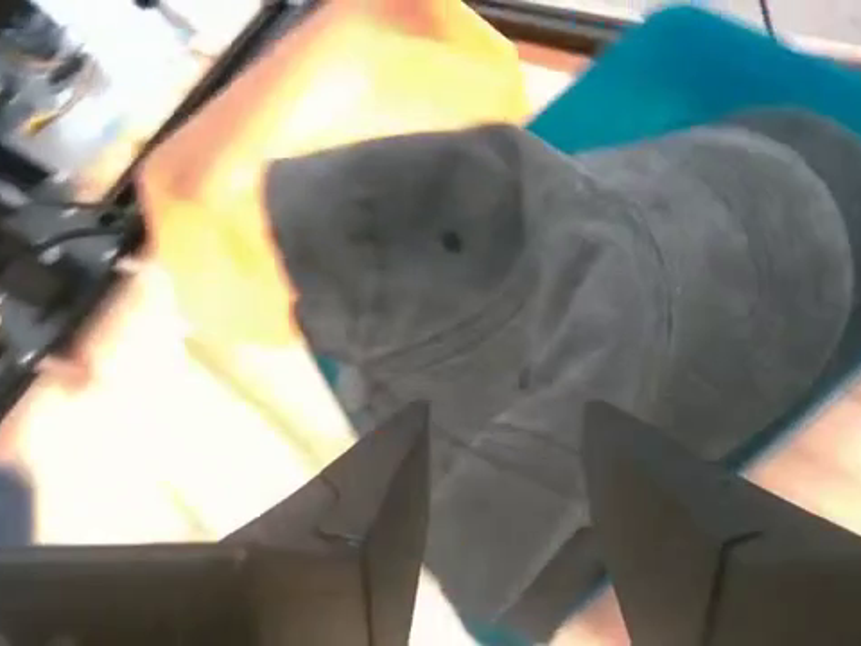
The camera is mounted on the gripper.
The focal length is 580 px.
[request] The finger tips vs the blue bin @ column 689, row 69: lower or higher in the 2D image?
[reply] The finger tips are lower in the 2D image.
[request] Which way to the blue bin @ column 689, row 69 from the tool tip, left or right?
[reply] For the blue bin @ column 689, row 69, it's right.
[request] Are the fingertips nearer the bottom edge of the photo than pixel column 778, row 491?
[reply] No.
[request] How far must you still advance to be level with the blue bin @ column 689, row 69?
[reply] 22.5 cm in the pointing direction.
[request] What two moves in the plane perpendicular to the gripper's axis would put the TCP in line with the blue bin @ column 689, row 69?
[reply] Go 10.6 cm right and 7.5 cm up.
